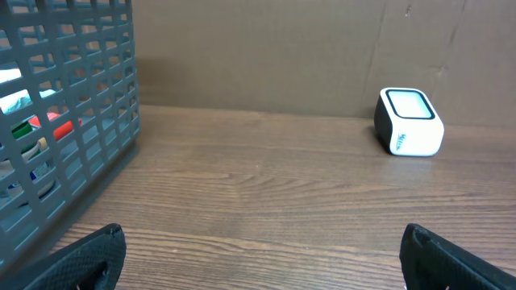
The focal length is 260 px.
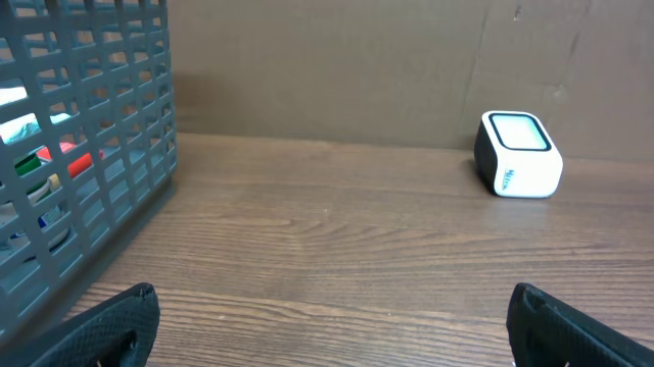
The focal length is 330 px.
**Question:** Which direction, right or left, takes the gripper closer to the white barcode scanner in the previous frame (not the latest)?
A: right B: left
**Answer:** A

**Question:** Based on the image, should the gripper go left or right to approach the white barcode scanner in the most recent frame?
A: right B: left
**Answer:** A

